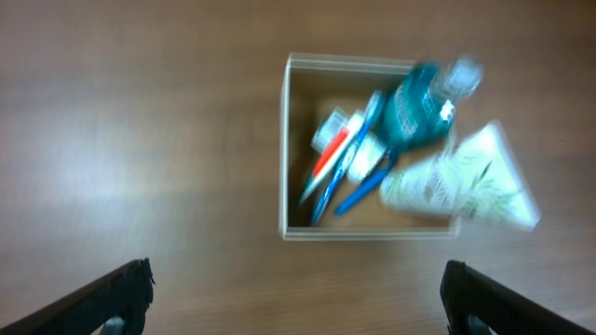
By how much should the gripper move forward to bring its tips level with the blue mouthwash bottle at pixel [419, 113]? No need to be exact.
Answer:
24 cm
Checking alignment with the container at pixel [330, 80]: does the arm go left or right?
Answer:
right
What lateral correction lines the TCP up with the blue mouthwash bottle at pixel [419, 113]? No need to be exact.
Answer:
13 cm to the right
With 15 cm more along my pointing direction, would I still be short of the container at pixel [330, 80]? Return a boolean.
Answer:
true
